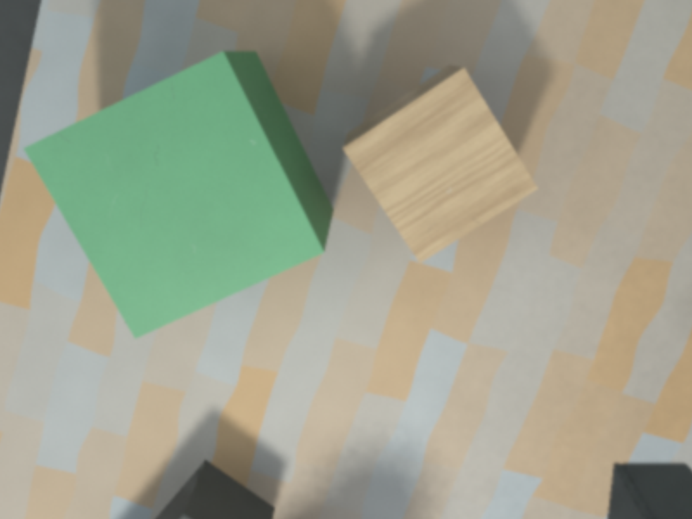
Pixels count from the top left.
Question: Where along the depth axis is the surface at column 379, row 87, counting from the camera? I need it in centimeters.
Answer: ~22.9 centimeters

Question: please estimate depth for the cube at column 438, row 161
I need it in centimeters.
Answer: ~19.8 centimeters

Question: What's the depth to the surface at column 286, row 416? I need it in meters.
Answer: ~0.258 meters

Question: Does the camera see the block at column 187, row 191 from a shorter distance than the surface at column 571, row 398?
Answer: Yep

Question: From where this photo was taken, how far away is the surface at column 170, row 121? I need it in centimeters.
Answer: ~18.2 centimeters

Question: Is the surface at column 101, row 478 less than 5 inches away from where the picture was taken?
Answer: Nope

